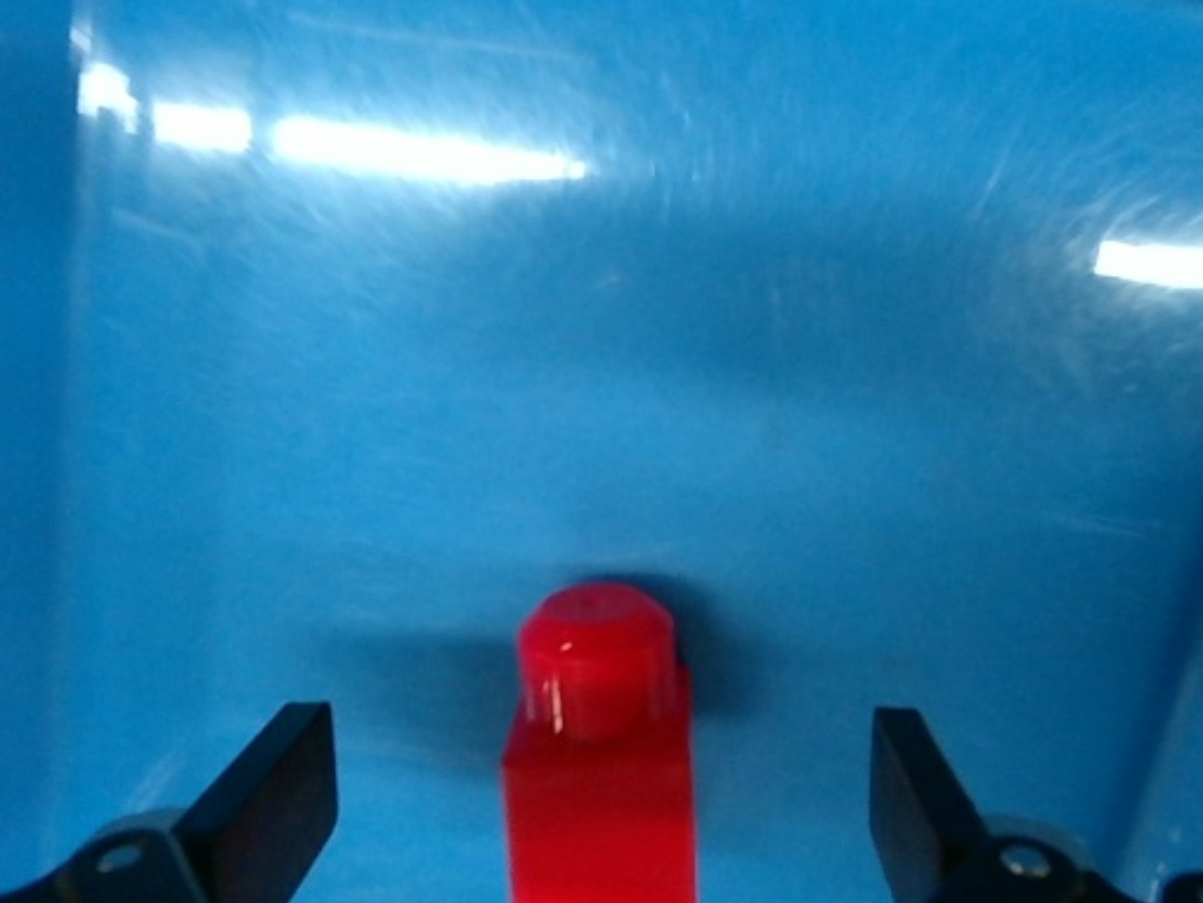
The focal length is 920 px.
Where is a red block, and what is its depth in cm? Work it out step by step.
Pixel: (599, 797)
Edge pixels: (501, 773), (690, 767)
Size in pixels = √((690 - 501)² + (773 - 767)²) = 189 px
Actual size ≈ 3.0 cm
Depth = focal length × actual size / size in pixels = 920 × 3.0 / 189 = 14.6 cm
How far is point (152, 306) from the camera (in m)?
0.165
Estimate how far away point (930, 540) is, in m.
0.173
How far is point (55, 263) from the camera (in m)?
0.161
